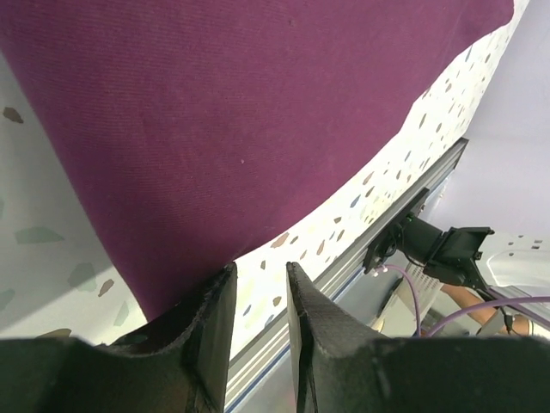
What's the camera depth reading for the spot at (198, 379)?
7.1 centimetres
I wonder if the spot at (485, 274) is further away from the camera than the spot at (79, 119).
yes
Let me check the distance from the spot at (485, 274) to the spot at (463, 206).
37.0 centimetres
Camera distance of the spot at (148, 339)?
6.9 centimetres
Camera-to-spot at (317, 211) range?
28.0 centimetres
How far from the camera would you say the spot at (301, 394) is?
7.8 centimetres
